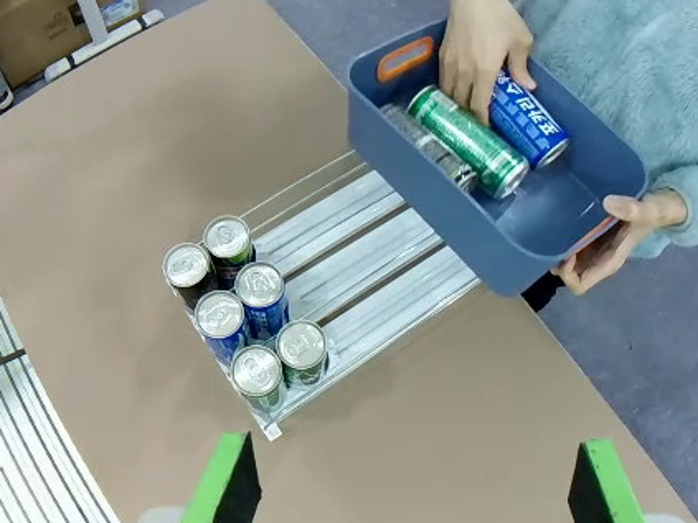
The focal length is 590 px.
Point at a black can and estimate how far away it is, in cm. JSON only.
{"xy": [187, 266], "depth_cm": 61.9}
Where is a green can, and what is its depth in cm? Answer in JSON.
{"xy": [499, 167], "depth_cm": 57.5}
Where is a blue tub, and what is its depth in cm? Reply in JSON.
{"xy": [598, 155], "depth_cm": 61.0}
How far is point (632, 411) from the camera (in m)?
1.752
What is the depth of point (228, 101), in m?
0.847
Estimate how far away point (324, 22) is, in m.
2.018
